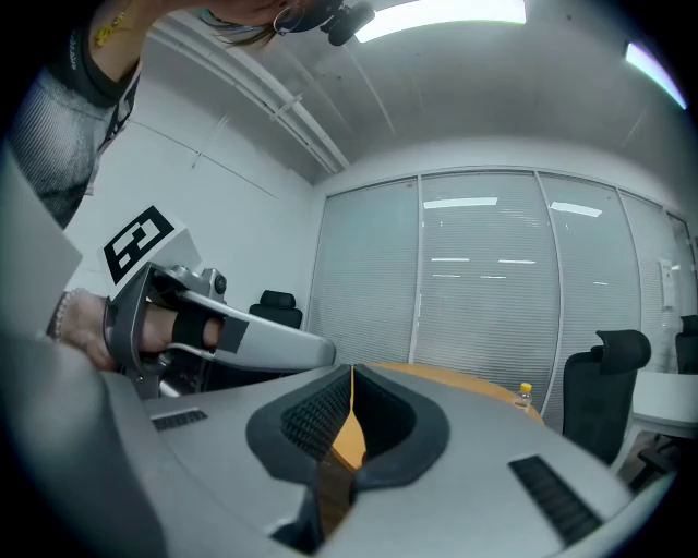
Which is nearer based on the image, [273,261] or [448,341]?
[448,341]

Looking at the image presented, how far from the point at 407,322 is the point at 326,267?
966mm

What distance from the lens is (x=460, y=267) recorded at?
109.6 centimetres

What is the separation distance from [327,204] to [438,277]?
148.8 cm

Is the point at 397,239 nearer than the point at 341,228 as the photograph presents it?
Yes

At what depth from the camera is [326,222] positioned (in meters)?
1.834

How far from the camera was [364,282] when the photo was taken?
57.92 inches

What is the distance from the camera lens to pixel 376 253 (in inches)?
57.64

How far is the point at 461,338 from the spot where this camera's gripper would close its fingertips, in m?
1.256

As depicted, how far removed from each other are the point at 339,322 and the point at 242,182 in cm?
164.1

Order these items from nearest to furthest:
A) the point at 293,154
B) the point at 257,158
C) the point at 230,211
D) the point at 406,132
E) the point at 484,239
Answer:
the point at 484,239
the point at 230,211
the point at 257,158
the point at 406,132
the point at 293,154

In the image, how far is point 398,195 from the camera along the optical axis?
144.7 cm

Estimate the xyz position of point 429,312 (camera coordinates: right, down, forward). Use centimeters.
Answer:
(58.9, 24.2, 116.2)

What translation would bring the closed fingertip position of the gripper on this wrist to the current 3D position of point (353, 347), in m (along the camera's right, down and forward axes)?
(0.036, 0.543, 1.302)

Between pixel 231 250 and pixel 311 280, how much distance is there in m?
0.844

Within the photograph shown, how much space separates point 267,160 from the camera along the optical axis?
1.464 m

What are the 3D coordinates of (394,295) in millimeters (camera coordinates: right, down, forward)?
(356, 129, 1319)

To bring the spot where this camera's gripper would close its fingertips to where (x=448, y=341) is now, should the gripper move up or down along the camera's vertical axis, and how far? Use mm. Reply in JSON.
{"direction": "down", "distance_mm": 391}

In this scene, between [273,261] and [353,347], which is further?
[273,261]

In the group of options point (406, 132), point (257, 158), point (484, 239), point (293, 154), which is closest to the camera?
point (484, 239)

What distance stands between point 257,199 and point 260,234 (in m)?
0.362

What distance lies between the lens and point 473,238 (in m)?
1.071

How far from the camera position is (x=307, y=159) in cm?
191.6

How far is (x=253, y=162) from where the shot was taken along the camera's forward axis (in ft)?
4.409

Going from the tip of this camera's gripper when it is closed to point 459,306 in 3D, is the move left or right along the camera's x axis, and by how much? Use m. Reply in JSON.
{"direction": "right", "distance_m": 0.791}

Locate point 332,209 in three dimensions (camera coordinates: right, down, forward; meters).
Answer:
(-0.215, -0.820, 1.831)

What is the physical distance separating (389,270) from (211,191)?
1700 millimetres
